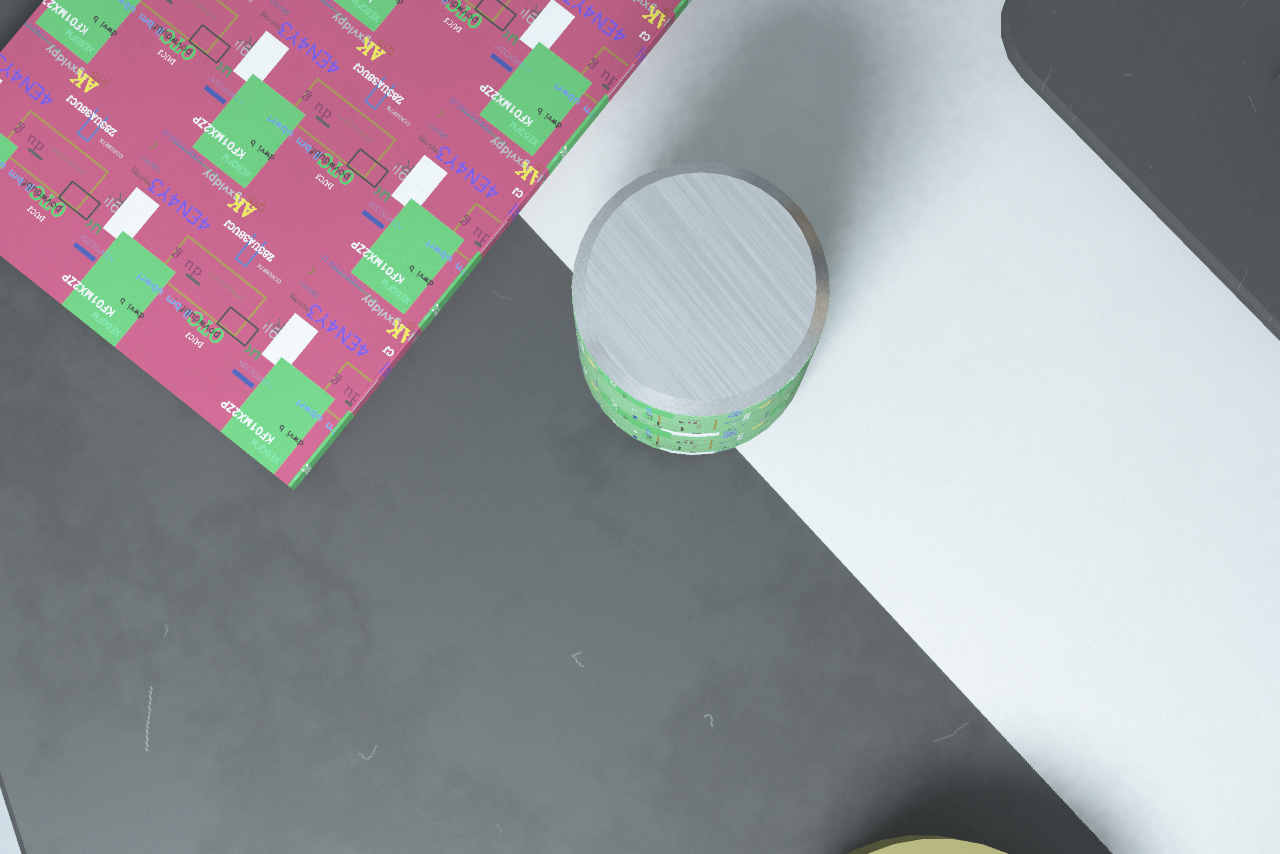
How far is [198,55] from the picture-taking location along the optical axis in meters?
0.93

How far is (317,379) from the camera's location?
92.2cm

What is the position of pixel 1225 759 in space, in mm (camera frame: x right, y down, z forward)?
(186, 106, 919)

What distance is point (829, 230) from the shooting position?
93.9cm

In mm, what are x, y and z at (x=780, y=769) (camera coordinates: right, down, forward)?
(45, 109, 920)

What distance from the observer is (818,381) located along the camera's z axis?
933mm

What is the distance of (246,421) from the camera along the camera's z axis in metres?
0.92

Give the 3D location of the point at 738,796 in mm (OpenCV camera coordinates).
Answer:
(31, 118, 919)

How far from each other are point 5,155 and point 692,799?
0.992ft

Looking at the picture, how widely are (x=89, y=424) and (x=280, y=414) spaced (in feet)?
0.21

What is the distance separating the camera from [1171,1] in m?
0.94

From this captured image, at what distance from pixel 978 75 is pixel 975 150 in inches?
0.99

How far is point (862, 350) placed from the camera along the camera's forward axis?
36.77 inches

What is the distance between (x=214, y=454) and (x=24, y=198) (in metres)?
0.10

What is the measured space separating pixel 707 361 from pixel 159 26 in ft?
0.77

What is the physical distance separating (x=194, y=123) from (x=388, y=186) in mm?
66

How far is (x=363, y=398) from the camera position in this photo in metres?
0.92

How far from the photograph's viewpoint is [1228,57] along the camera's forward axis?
0.94 metres
